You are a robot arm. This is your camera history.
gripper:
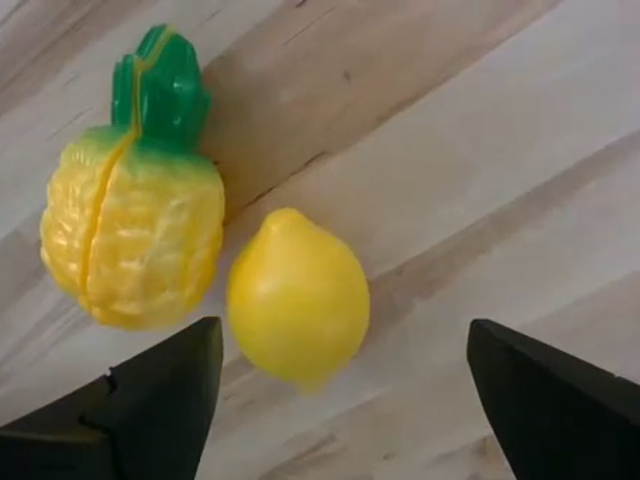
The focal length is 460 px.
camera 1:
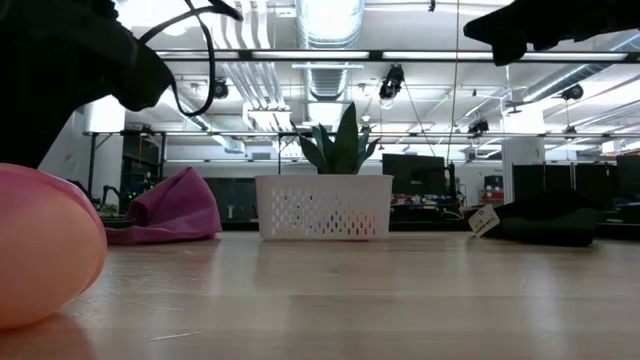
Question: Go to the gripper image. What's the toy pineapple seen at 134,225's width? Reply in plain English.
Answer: It measures about 4.9 centimetres.

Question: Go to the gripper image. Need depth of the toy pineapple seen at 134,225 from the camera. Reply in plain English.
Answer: The depth is 13.2 centimetres.

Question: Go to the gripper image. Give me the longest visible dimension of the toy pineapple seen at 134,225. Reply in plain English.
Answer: About 9.1 centimetres, I think.

